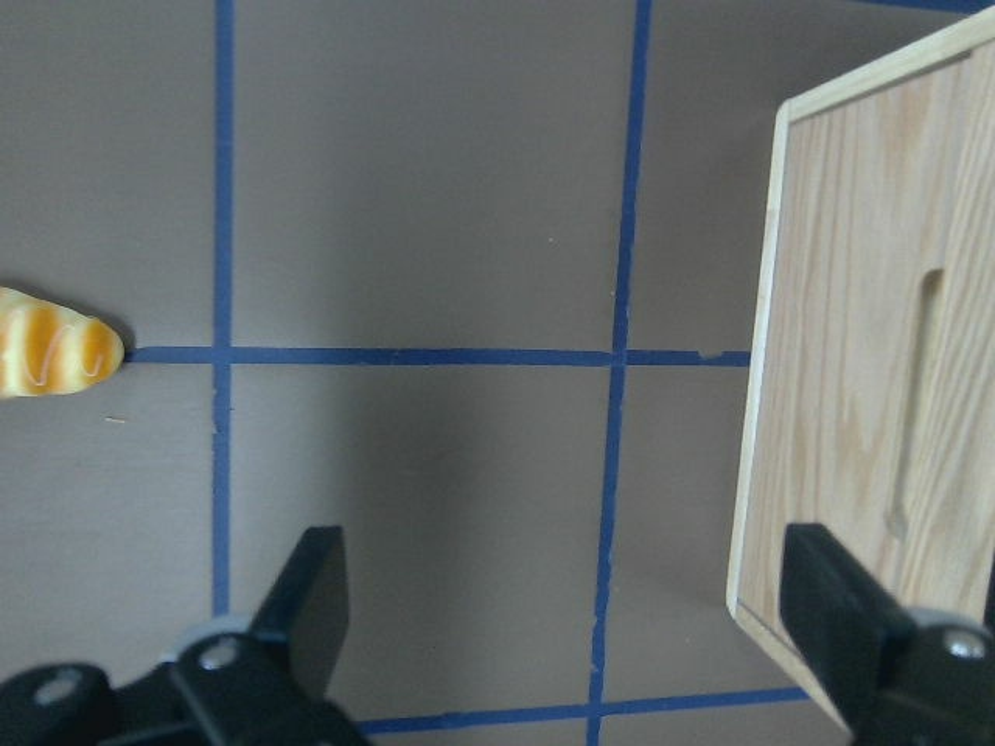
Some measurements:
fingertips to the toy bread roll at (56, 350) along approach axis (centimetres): 18.6
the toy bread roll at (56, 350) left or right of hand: left
